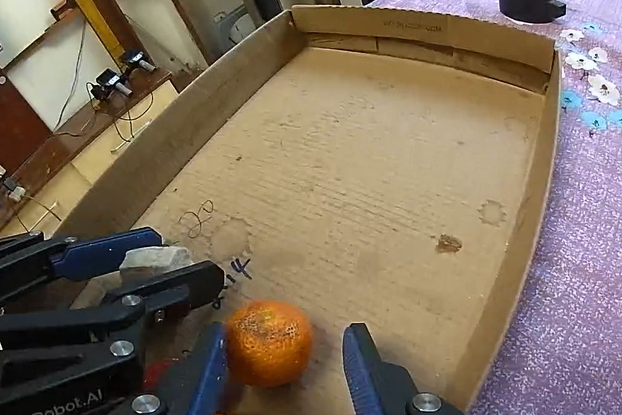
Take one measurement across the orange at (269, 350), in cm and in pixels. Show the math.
True size ≈ 3.0 cm
Endpoints: (269, 300), (269, 386)
Apparent size = 386 - 300 = 86 px
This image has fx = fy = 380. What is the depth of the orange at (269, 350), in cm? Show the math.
Distance from the camera = focal length · true size / apparent size = 380 · 3.0 / 86 = 13.3 cm
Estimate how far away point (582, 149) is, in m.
0.153
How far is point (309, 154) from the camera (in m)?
0.206
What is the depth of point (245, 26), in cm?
195.3
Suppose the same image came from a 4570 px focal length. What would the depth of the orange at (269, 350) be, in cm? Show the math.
Distance from the camera = focal length · true size / apparent size = 4570 · 3.0 / 86 = 159.4 cm
